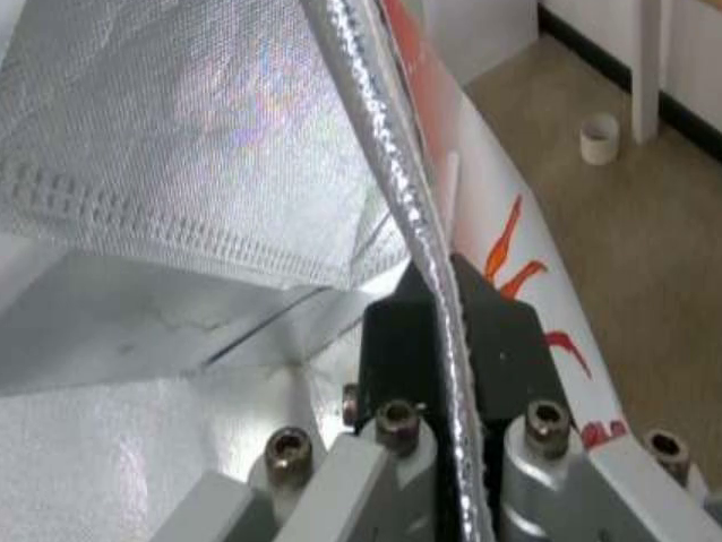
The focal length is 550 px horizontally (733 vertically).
From where the picture was taken, point (x=415, y=312) is about 113mm away.
Point (x=650, y=303) lies at roughly 959mm from the camera.
The distance from point (x=474, y=464) to point (x=650, y=303) is 1002mm.
The depth gap between point (x=474, y=464) and the farther point (x=318, y=206) is 84mm.
Measured from the camera, the farther of point (x=710, y=394) and point (x=69, y=26) is point (x=710, y=394).
The scene depth at point (x=527, y=509) is 87mm.
